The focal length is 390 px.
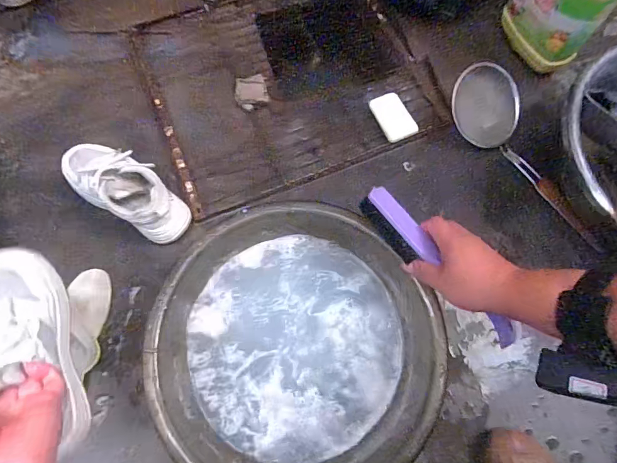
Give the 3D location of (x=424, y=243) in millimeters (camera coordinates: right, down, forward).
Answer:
(133, 13, 444)

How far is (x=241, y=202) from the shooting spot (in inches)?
25.43

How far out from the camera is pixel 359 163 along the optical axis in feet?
2.16

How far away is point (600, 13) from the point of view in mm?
578

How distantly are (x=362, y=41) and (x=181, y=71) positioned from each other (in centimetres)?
36.2

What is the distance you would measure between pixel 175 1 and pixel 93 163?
0.40 m

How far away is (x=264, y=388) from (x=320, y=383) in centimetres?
7.2

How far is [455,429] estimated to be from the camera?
53.0 cm

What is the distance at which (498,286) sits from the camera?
36.7 centimetres

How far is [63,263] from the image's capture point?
59.5 cm

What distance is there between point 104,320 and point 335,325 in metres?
0.34

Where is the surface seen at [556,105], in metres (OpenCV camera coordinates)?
(0.447, -0.226, 0.699)

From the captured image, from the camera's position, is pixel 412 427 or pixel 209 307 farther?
pixel 209 307

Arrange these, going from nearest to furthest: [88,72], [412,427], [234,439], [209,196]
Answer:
[412,427] < [234,439] < [209,196] < [88,72]

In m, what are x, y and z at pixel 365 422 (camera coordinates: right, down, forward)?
(0.072, 0.241, 0.490)

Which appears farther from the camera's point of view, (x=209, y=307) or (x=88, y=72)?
(x=88, y=72)

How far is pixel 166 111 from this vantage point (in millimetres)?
702

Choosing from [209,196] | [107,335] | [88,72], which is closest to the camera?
[107,335]

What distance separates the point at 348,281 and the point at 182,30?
0.59 metres

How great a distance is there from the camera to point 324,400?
0.50 m

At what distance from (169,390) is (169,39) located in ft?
2.09

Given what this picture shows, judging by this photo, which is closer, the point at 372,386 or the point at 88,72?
the point at 372,386

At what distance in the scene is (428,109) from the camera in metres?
0.69
